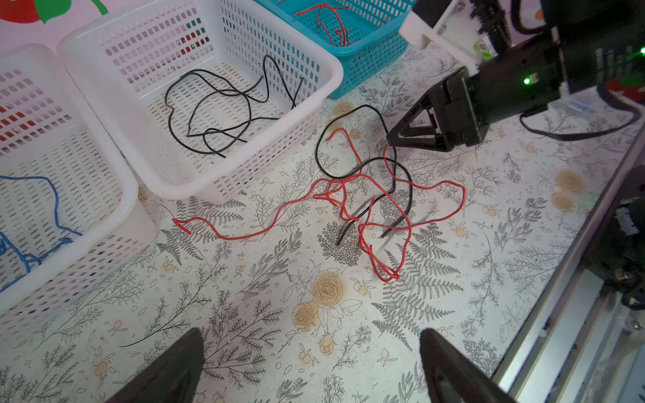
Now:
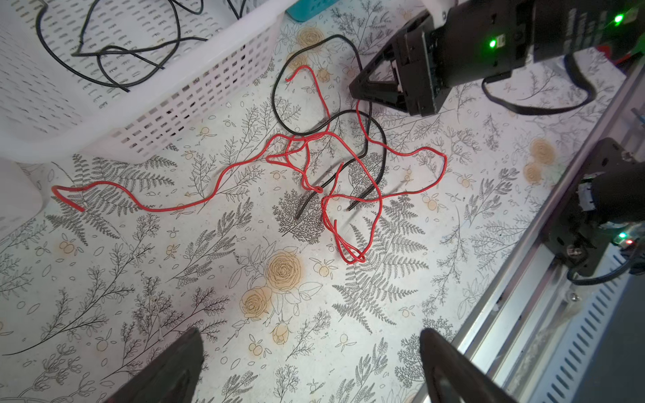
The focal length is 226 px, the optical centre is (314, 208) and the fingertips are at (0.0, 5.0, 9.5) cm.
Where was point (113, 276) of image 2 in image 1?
[197, 289]
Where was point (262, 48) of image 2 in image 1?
[310, 120]
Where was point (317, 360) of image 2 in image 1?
[361, 373]
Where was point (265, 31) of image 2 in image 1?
[313, 108]
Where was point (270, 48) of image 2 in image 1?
[315, 119]
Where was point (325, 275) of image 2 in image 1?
[364, 293]
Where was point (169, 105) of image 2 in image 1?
[249, 162]
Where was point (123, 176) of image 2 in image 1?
[208, 214]
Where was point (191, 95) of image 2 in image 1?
[262, 154]
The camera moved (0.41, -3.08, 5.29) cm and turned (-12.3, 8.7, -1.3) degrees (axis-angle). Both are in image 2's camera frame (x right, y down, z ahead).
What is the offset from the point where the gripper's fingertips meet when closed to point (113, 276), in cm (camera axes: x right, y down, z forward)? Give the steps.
In image 1: (197, 289)
Lens distortion: small
With the camera's turn undone = (197, 289) rotated by (12.3, -8.7, 1.3) degrees = (156, 239)
Disparity in x = 156 - 113 = 43 px
Pixels from centre = 156 - 314 = -158 px
Depth = (focal length * move right - pixels from centre * move ahead) / disparity = (226 * 0.41 - (-158) * 5.29) / 43 = (92.66 - (-835.82)) / 43 = 928.48 / 43 = 21.6 cm
Right of the camera ≈ -19.3 cm
Down from the camera ≈ 6.0 cm
From the fingertips = (right, down, depth) - fingertips = (-19.3, 6.0, 21.6) - (0.0, 5.0, 9.5) = (-19.3, 1.0, 12.1) cm
Between the fingers? no
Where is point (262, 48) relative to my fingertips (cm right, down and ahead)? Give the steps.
In image 1: (310, 120)
Lens distortion: small
With the camera's turn undone = (310, 120) rotated by (12.3, -8.7, 1.3) degrees = (275, 56)
Disparity in x = 275 - 262 = 13 px
Pixels from centre = 275 - 314 = -39 px
Depth = (focal length * move right - pixels from centre * move ahead) / disparity = (226 * 0.41 - (-39) * 5.29) / 13 = (92.66 - (-206.31)) / 13 = 298.97 / 13 = 23.0 cm
Right of the camera ≈ -5.3 cm
Down from the camera ≈ -15.3 cm
From the fingertips = (right, down, depth) - fingertips = (-5.3, -15.3, 23.0) - (0.0, 5.0, 9.5) = (-5.3, -20.3, 13.5) cm
Between the fingers? no
